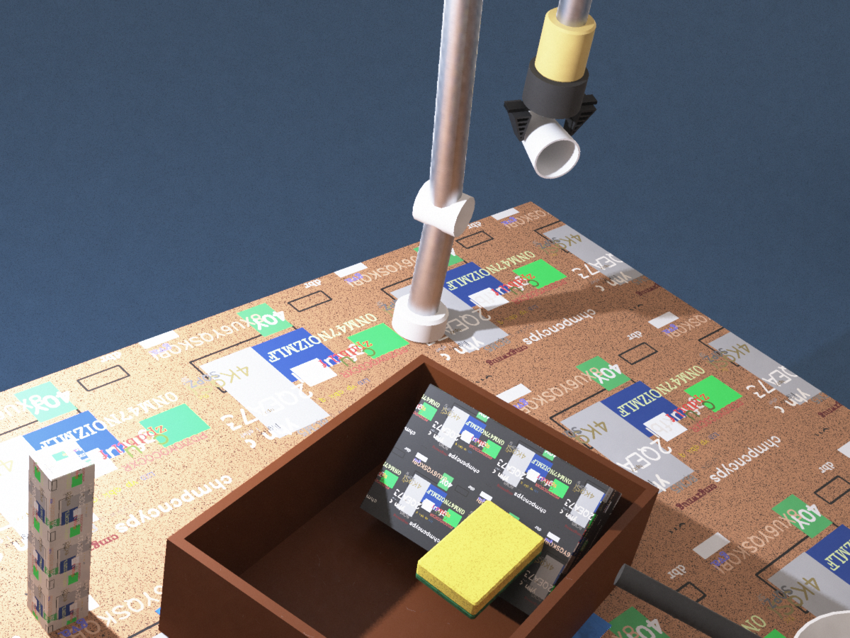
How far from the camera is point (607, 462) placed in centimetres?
138.8

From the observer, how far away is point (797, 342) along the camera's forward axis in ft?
10.688

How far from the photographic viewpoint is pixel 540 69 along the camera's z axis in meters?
1.770

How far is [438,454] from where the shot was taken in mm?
1365

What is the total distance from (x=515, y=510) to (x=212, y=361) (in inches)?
18.09

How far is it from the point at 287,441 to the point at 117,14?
2.883 metres

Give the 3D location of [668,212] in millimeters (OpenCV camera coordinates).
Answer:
(665, -291, 3676)

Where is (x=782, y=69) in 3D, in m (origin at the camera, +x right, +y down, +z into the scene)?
(1.240, -0.867, 4.669)

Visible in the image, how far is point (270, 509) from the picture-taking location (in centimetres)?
131.9

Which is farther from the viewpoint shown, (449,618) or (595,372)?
(595,372)

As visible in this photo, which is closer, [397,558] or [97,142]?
[397,558]

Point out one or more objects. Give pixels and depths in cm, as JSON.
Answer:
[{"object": "sponge", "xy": [479, 558], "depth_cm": 126.4}, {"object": "cup", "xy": [550, 147], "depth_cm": 188.6}]

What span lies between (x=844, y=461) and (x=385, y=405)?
0.610 metres

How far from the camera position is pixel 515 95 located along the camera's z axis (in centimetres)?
411.1

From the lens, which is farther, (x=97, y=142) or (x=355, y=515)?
(x=97, y=142)

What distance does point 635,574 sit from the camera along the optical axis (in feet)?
4.030

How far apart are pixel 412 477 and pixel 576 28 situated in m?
0.671

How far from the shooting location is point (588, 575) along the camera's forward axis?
1.272m
